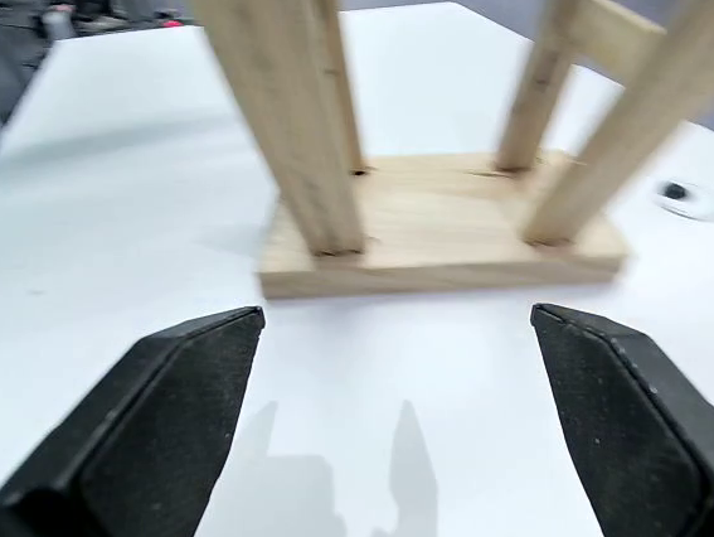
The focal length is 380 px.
Please report the distance between the lens and the point at (636, 366). Report lengths in centimetres.
5.8
what is distance of the point at (456, 504) to the camera
Report lengths in centimetres.
15.4
I want to know how far the point at (338, 167) is from the camera. Report lengths in centimetres.
19.5
Which is the far one, the point at (588, 201) or the point at (593, 380)?
point at (588, 201)
depth from camera for the point at (607, 411)
Report lengths in centimetres.
6.2
Less than 5.4 centimetres between the lens and the point at (584, 478)?
No
